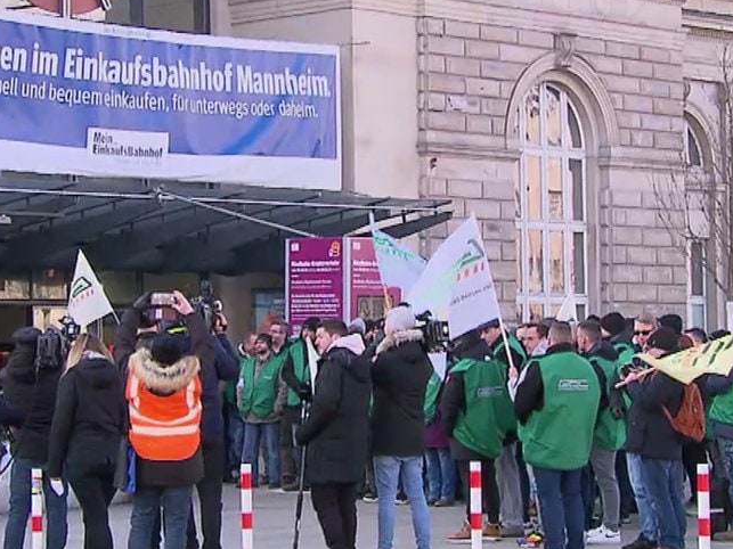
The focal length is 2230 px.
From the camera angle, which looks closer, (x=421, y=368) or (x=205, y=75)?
(x=421, y=368)

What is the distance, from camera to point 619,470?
71.7ft

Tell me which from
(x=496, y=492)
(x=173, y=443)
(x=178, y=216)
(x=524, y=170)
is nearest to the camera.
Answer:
(x=173, y=443)

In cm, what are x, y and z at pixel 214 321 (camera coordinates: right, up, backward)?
(-120, -37, -1763)

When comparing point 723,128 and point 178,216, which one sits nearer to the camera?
point 178,216

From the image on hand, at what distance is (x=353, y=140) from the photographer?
112ft

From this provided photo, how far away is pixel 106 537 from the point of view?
15.4 metres

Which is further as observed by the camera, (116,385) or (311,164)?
(311,164)

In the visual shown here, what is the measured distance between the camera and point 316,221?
108 feet

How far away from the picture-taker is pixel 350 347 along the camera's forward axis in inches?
623

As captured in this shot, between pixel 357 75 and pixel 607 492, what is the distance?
53.8ft

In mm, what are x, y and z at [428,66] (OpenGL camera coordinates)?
(970, 3278, -35196)

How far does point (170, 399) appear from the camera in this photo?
14519 millimetres

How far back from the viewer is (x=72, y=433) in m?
15.0

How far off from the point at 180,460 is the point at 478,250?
4.11 metres

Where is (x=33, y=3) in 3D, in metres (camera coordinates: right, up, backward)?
(-4.83, 3.92, -32.42)

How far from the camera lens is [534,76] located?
37187 millimetres

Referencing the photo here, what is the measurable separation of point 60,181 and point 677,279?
14.1 m

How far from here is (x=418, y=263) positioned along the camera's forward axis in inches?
895

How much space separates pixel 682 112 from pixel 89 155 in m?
14.0

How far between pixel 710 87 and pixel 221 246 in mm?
14616

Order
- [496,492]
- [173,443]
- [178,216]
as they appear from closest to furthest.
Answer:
[173,443]
[496,492]
[178,216]

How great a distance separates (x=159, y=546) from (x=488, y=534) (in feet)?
10.6
